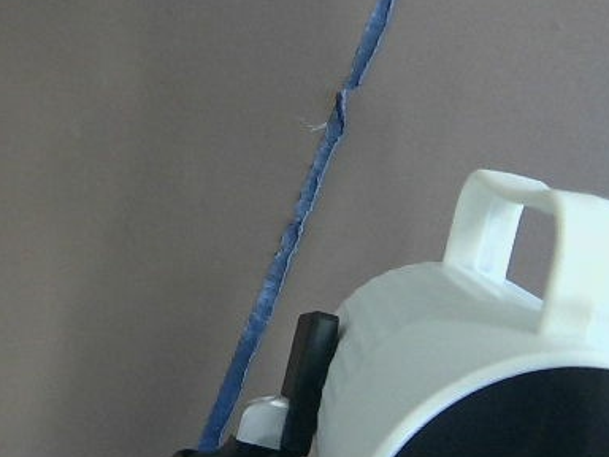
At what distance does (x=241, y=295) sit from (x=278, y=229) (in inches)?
1.46

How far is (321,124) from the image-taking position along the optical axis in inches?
13.81

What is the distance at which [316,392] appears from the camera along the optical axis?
0.199 metres

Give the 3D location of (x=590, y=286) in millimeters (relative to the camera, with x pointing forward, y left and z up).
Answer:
(166, -62, -12)

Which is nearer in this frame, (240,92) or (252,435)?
(252,435)

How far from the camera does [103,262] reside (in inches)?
13.73

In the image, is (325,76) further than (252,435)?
Yes

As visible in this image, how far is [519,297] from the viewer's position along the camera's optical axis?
205mm

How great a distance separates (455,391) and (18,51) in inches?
10.46

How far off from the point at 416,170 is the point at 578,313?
0.198 metres

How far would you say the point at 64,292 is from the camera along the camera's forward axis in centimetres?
34.9

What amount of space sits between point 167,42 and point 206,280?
114mm

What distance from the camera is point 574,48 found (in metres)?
0.358

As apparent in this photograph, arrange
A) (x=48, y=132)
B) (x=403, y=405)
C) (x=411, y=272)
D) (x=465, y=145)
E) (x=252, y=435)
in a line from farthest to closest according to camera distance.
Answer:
(x=465, y=145) → (x=48, y=132) → (x=411, y=272) → (x=252, y=435) → (x=403, y=405)

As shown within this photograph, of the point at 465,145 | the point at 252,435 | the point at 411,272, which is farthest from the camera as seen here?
the point at 465,145

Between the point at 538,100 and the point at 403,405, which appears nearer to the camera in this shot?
the point at 403,405

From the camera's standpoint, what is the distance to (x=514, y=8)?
1.156 feet

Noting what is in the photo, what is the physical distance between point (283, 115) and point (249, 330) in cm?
10.6

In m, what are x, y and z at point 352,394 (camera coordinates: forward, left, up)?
(0.178, -0.011, -0.039)

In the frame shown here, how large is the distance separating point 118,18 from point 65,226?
101 millimetres

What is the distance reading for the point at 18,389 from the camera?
1.159ft

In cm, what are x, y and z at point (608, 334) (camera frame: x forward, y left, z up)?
(16.7, -6.6, -2.3)

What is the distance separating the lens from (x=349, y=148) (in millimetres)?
354
